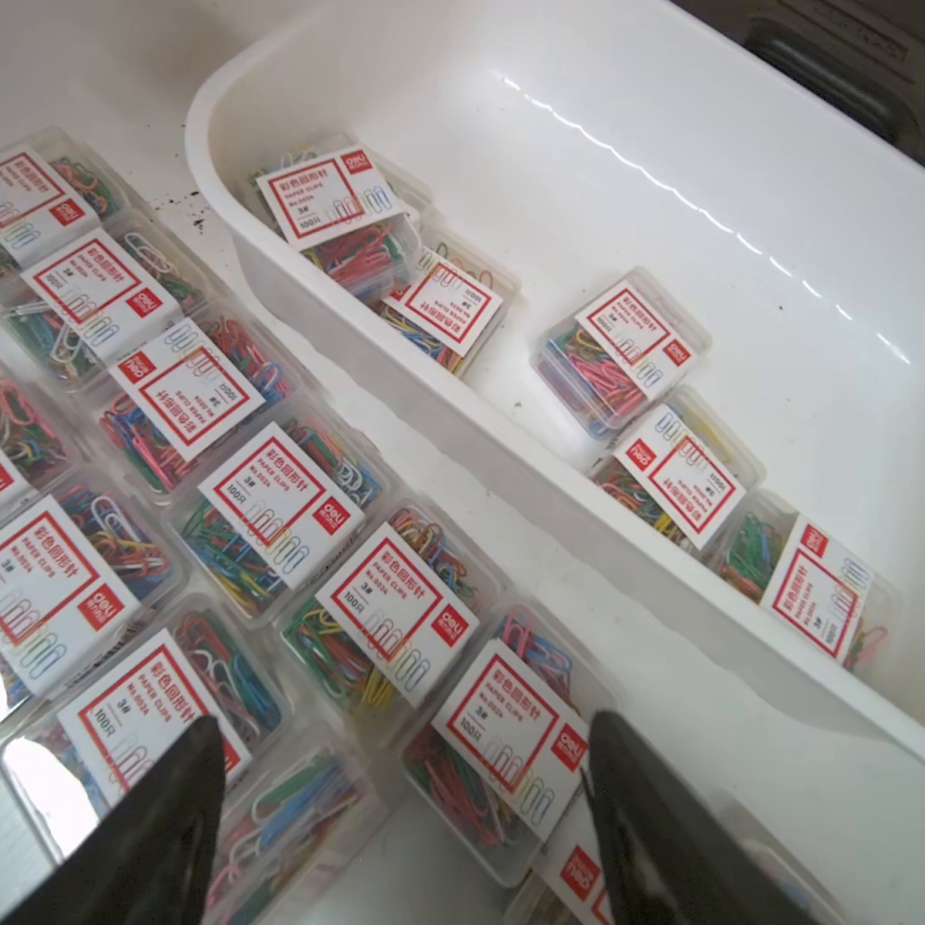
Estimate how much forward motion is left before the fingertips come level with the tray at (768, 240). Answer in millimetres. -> About 248 mm, forward only.
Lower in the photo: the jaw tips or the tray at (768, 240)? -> The jaw tips are lower in the photo.
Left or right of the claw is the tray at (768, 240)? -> Should be right.
